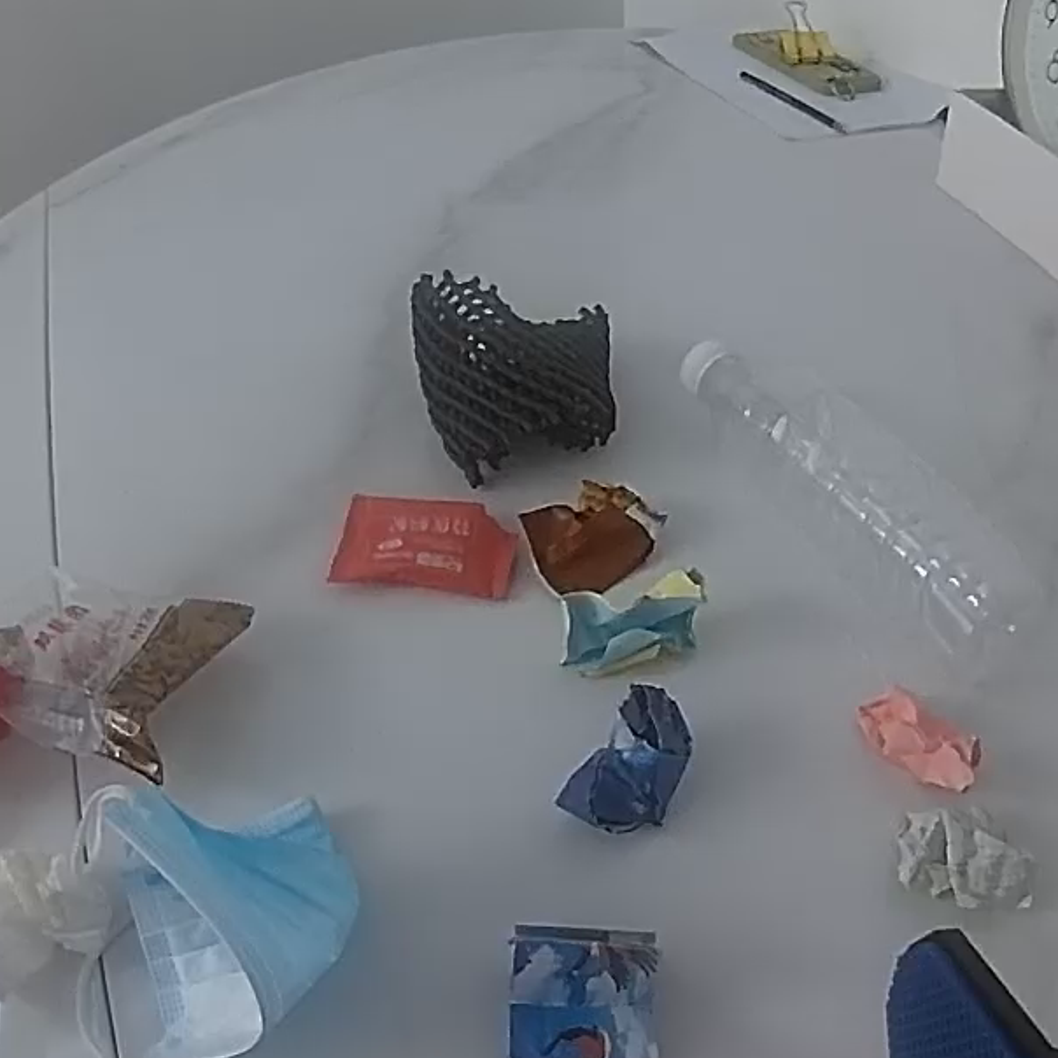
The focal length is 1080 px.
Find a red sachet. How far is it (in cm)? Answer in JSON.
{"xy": [423, 543], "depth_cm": 50.3}
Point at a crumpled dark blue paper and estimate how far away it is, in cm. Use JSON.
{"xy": [633, 762], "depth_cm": 40.0}
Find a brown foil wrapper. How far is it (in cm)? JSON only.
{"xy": [584, 540], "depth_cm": 49.3}
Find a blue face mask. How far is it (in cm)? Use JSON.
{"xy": [225, 908], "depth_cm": 32.9}
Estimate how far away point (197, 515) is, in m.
0.555
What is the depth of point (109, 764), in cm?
45.7
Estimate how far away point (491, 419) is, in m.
0.525
